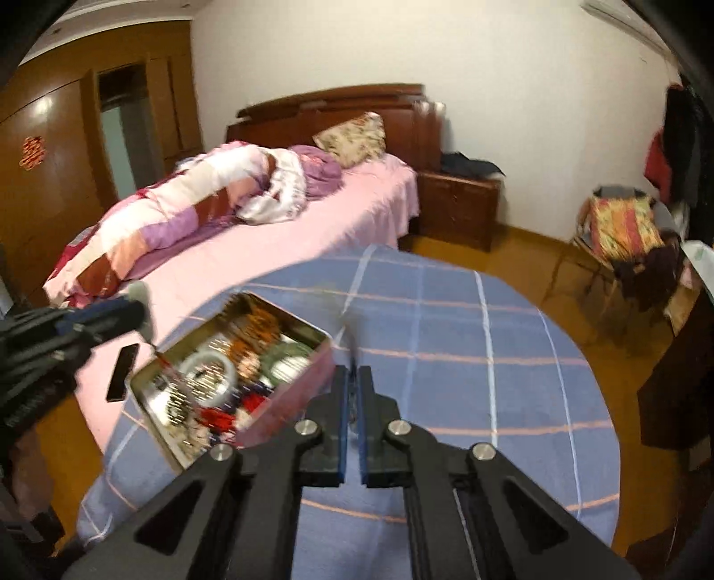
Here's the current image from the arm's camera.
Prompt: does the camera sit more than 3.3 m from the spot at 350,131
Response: Nope.

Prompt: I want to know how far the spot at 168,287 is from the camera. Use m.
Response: 0.709 m.

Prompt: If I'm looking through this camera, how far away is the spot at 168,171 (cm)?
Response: 219.4 cm.

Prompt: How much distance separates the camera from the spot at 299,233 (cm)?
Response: 91.9 cm.

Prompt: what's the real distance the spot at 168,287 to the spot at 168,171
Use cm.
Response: 244.3 cm.

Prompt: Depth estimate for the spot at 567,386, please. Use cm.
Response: 22.8 cm.

